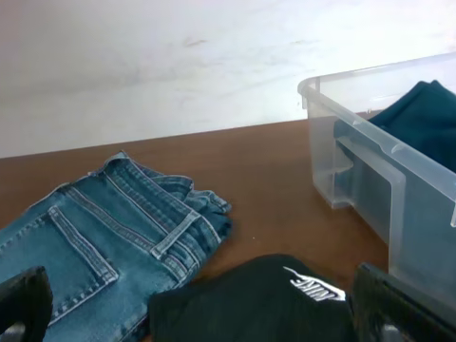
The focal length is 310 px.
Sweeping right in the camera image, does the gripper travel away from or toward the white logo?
Toward.
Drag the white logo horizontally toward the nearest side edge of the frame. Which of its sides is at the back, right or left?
Left.
